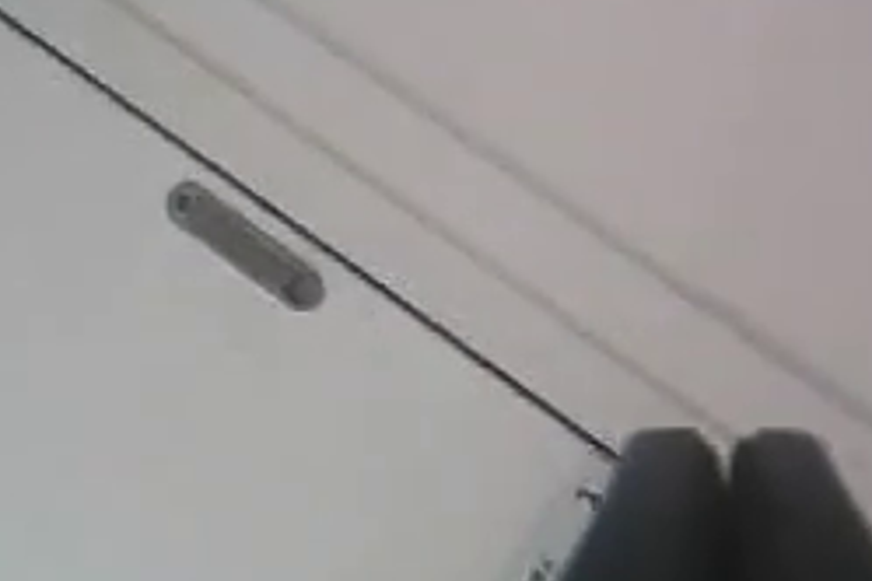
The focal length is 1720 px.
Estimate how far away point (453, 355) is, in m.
1.105
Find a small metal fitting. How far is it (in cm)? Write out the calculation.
Location: (239, 246)
Opposite edges: (169, 190), (322, 302)
Size in pixels = sqrt((322 - 169)**2 + (302 - 190)**2) = 190 px
True size ~ 12.4 cm
Distance from the camera = focal length * true size / size in pixels = 1720 * 12.4 / 190 = 112.3 cm
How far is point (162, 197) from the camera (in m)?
1.129
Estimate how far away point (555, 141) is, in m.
1.167
